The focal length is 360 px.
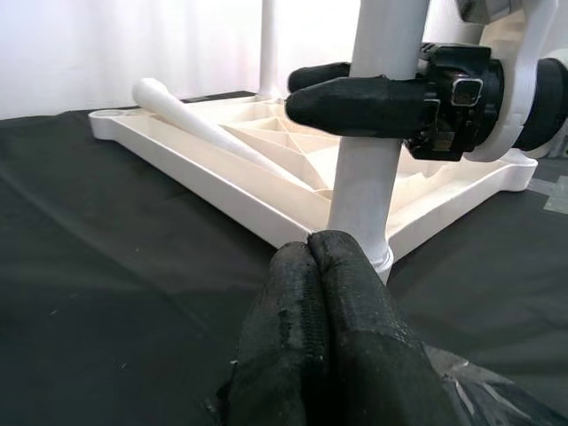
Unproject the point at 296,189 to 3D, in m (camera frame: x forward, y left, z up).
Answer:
(0.319, -0.009, 0.020)

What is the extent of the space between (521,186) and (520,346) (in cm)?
28.5

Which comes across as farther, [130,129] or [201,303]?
[130,129]

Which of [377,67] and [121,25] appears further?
[121,25]

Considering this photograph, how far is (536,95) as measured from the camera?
170 millimetres

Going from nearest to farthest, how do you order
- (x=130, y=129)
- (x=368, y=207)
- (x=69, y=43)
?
(x=368, y=207)
(x=130, y=129)
(x=69, y=43)

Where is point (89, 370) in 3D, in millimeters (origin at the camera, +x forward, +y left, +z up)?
(209, 114, -92)

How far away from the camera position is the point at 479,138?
0.18 metres

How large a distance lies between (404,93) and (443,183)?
12.14 inches

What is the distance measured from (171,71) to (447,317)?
706 millimetres

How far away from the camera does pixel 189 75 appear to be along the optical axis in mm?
783

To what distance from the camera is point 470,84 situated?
0.16 metres

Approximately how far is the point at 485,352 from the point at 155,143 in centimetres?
37.4

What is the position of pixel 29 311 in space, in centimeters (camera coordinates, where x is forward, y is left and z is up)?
(24.6, 17.5, -6.7)

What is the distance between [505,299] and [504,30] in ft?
0.69

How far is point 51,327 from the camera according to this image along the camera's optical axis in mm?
235

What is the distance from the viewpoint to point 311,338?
0.193ft

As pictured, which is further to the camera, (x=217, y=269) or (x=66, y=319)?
(x=217, y=269)

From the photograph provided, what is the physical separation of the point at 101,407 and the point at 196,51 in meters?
0.74

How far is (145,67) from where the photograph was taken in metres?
0.71

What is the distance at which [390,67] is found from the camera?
6.69 inches

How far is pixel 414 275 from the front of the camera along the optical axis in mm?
308

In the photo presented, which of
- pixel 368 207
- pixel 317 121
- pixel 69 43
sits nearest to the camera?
pixel 317 121
